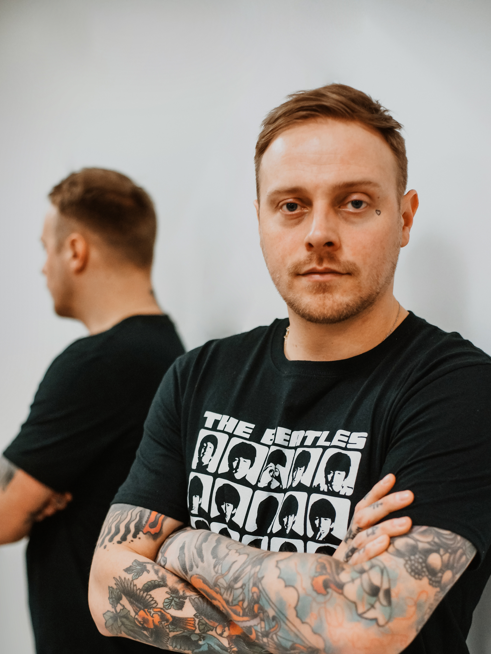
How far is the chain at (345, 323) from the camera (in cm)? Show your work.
Opposite edges: (288, 314), (407, 314)
True size ~ 12.9 cm
Size in pixels = 407 - 288 = 119 px
Focal length ~ 1160 px
Depth = focal length * true size / size in pixels = 1160 * 12.9 / 119 = 125.7 cm
